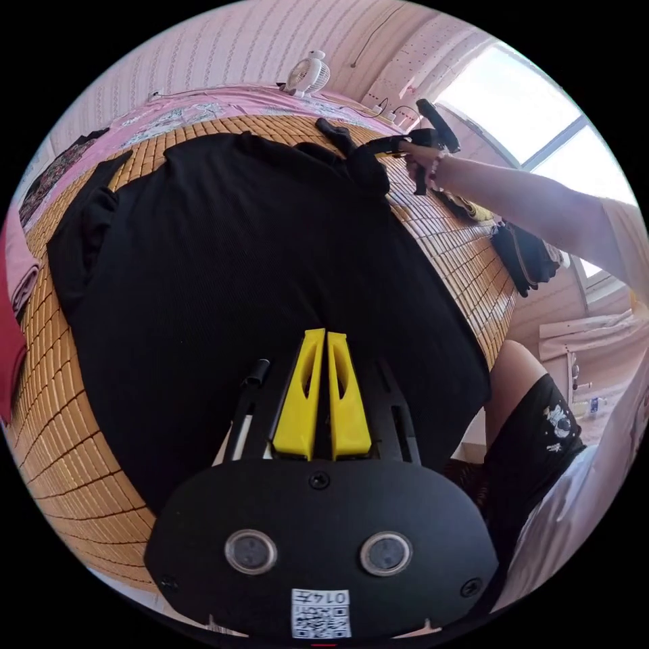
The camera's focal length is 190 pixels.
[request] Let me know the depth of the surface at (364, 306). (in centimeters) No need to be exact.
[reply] 20 cm.
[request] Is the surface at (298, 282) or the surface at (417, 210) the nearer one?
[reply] The surface at (298, 282).
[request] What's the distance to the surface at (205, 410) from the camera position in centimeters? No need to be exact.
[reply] 12 cm.
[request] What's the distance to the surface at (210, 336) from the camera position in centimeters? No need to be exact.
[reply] 14 cm.
